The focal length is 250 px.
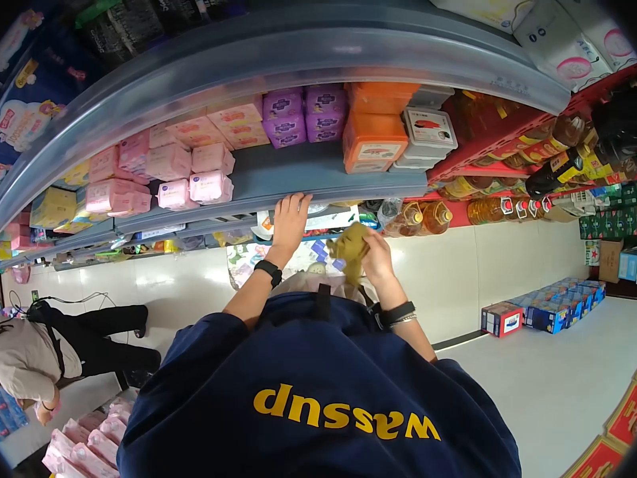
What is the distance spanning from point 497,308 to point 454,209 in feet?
2.491

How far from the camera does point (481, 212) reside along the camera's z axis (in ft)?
4.021

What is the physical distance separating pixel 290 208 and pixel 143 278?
1530 millimetres

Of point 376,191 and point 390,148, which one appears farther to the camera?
point 376,191

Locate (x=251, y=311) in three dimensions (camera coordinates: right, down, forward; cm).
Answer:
(-11.4, 12.1, 39.1)

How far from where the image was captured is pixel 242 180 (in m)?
0.565

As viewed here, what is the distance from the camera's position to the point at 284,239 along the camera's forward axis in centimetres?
51.3

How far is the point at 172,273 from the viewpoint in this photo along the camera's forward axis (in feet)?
4.834

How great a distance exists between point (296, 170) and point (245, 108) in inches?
8.38

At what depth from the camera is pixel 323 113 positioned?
0.434 m

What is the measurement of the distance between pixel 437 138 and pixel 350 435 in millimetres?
469

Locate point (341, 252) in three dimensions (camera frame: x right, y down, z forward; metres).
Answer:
(0.049, 0.028, 0.530)

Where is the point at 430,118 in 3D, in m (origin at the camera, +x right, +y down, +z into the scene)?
(0.217, -0.234, 0.396)

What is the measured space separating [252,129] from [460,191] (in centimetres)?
74.8

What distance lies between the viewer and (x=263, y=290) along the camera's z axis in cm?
43.3

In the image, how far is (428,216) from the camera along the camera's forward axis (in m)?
1.205

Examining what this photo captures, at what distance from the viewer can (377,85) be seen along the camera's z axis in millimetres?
368

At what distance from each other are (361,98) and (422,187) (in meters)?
0.323

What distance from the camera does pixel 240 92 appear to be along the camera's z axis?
140 millimetres
